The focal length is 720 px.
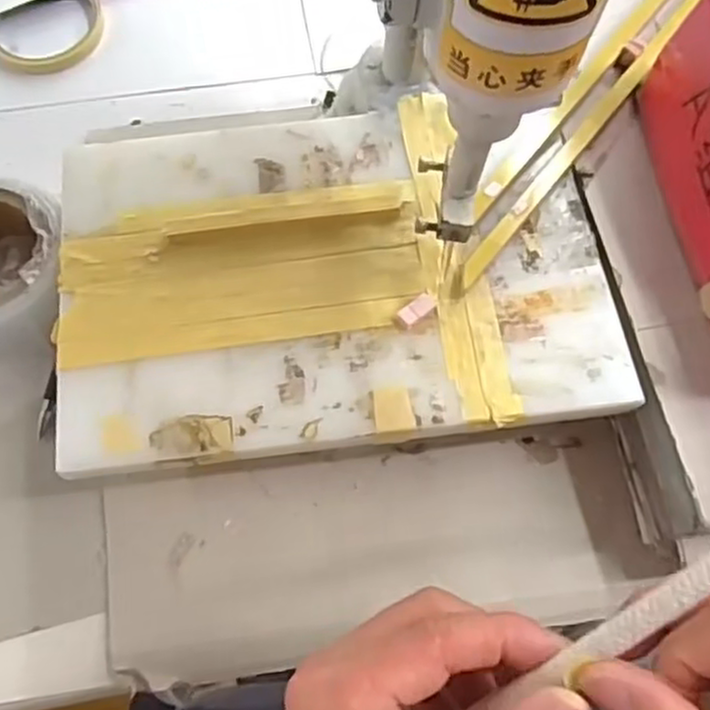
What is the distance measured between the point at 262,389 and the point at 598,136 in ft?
0.818

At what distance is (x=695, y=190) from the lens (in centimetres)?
38.2

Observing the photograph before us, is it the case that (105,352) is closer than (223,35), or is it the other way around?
(105,352)

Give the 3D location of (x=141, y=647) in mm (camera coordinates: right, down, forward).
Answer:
(-114, 154, 376)

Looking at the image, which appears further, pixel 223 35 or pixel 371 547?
pixel 223 35

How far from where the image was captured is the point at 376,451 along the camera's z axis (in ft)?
1.386

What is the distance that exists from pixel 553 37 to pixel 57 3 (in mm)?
440

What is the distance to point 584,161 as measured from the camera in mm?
425

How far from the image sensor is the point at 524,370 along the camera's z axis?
37.7 cm

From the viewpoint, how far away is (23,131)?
48.7 cm

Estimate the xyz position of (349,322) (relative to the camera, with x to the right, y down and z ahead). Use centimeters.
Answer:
(-0.4, -1.8, 38.6)

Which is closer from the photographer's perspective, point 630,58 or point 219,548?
point 219,548

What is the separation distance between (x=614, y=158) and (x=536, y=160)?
4.6cm

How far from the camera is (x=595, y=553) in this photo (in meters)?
0.408

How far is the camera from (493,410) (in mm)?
369

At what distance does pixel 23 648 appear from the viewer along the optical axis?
0.375 metres

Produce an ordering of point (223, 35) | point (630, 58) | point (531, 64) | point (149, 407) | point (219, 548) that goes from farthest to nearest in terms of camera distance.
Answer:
point (223, 35) > point (630, 58) > point (219, 548) > point (149, 407) > point (531, 64)

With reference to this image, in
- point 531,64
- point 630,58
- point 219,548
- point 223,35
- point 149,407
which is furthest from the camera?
point 223,35

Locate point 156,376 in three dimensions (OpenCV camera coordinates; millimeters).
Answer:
(-104, 11, 368)

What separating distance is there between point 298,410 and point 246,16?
0.333 meters

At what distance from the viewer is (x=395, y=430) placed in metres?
0.364

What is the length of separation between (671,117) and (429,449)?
22.7cm

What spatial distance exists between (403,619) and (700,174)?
0.275 m
